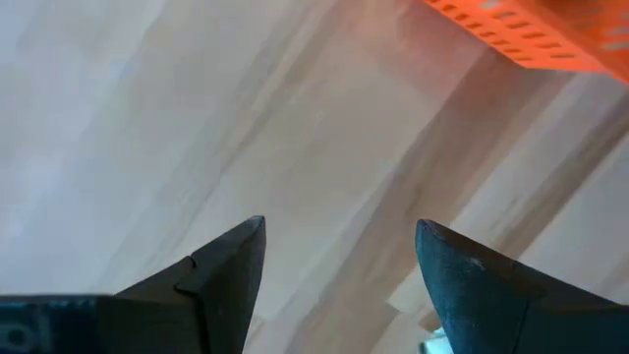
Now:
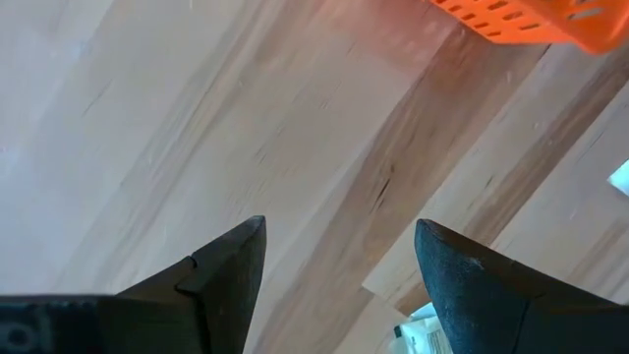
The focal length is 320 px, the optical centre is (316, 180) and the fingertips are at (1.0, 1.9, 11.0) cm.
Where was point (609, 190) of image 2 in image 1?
out of view
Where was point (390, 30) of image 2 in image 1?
[420, 53]
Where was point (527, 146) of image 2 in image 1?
[552, 166]
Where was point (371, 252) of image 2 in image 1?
[397, 270]
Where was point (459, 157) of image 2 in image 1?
[485, 177]
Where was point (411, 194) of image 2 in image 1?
[438, 211]
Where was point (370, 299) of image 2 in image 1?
[394, 315]
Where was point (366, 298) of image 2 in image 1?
[390, 314]
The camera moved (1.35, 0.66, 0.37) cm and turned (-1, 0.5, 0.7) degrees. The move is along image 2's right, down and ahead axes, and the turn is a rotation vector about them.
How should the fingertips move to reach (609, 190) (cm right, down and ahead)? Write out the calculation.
Match in image 1: out of view, so can't triangulate
Estimated depth: about 17.0 cm
Right of the camera: about 15.8 cm
Down from the camera: about 0.5 cm
From the fingertips = (right, down, depth) - fingertips = (15.8, 0.5, 17.0) - (1.0, 1.9, 11.0) = (14.8, -1.4, 6.0) cm
Between the fingers? no
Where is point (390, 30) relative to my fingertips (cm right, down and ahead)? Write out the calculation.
Match in image 1: (420, 53)
Lens distortion: small
With the camera's turn undone = (420, 53) rotated by (1, -0.5, -0.7) degrees = (416, 46)
Parallax in x = 416 - 390 = 26 px
Pixels from centre = 416 - 316 = 100 px
Depth = (focal length * move right - pixels from centre * move ahead) / parallax = (320 * 1.35 - 100 * 0.37) / 26 = (432 - 37) / 26 = 395 / 26 = 15.2 cm
Right of the camera = (x - centre x) * depth / focal length = (390 - 316) * 15.2 / 320 = 3.5 cm
Down from the camera = (y - centre y) * depth / focal length = (30 - 180) * 15.2 / 320 = -7.1 cm
From the fingertips = (right, down, depth) - fingertips = (3.5, -7.1, 15.2) - (1.0, 1.9, 11.0) = (2.5, -9.0, 4.2) cm
Between the fingers? no
